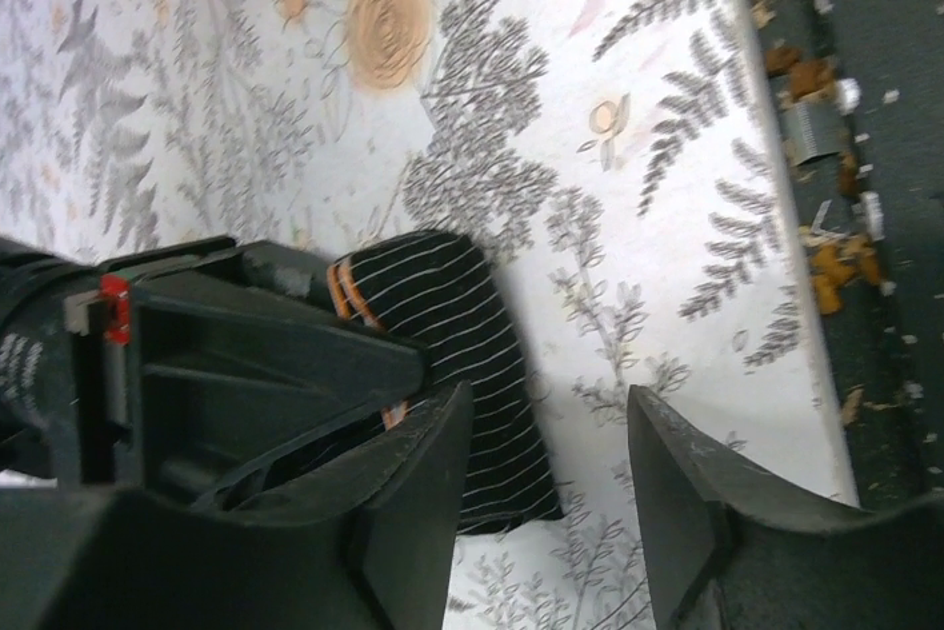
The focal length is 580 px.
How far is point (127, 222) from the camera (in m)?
0.312
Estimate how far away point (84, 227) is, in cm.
34.3
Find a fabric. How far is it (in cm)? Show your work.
Position in the image: (414, 286)
Edges: (393, 239), (511, 526)
Apparent size = sqrt((511 - 393)^2 + (526 - 239)^2) = 310 px
Real size ≈ 9.0 cm
Depth = focal length * real size / apparent size = 580 * 9.0 / 310 = 16.8 cm
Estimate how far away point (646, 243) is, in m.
0.150
